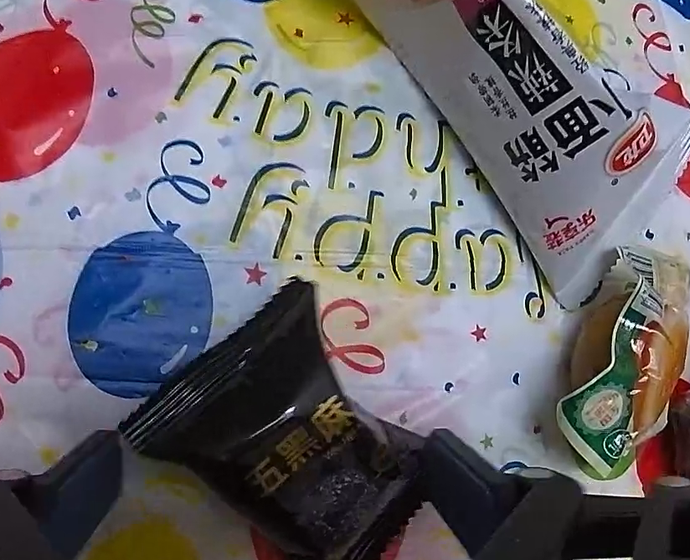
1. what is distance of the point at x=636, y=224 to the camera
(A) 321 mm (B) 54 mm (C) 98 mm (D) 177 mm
(D) 177 mm
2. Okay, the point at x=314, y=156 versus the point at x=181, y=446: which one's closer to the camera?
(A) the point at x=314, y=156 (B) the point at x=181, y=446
(B) the point at x=181, y=446
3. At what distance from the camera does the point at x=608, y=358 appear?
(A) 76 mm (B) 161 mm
(B) 161 mm
